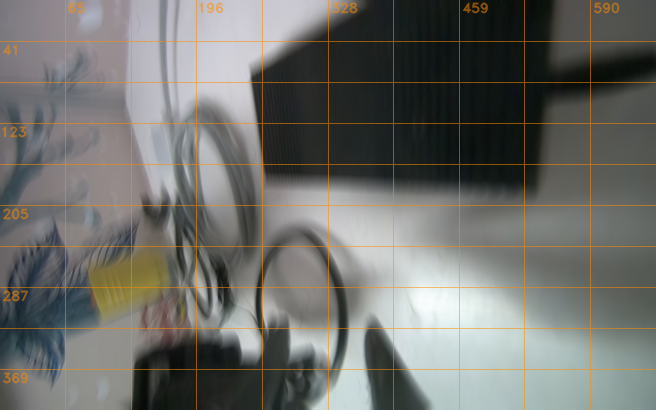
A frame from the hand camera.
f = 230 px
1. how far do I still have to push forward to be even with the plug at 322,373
Around 9 millimeters forward.
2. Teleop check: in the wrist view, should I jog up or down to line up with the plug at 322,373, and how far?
44 millimeters down.
